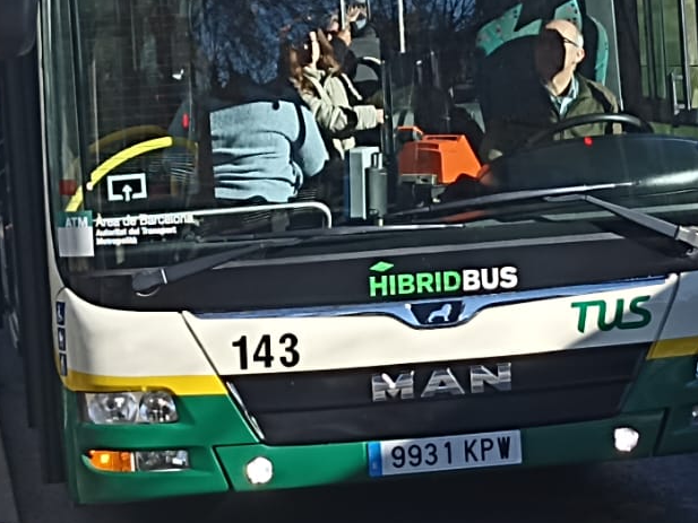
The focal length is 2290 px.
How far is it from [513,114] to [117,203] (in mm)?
1381

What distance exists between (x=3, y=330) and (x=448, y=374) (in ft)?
16.3

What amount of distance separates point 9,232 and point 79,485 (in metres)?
2.06

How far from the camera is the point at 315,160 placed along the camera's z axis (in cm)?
771

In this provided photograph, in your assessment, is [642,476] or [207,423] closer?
[207,423]

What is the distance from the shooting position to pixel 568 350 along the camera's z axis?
7.83 metres

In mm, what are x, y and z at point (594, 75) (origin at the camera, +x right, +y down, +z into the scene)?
(850, -646, 7891)

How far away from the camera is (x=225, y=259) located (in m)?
7.59

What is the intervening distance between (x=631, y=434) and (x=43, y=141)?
2.26 metres

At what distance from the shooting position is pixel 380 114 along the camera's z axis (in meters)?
7.73

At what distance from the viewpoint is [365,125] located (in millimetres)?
7737

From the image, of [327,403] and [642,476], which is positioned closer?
[327,403]

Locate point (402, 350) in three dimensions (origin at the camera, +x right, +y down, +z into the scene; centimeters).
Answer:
(18, 30, 770)

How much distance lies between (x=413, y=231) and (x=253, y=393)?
0.76m

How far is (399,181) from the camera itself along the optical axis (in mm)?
7752

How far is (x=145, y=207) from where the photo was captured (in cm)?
764

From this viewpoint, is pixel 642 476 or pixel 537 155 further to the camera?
pixel 642 476

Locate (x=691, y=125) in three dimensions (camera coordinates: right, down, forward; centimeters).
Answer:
(121, -48, 802)

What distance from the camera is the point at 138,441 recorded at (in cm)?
764

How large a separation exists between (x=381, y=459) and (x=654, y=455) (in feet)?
3.23

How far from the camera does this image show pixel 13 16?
289 inches
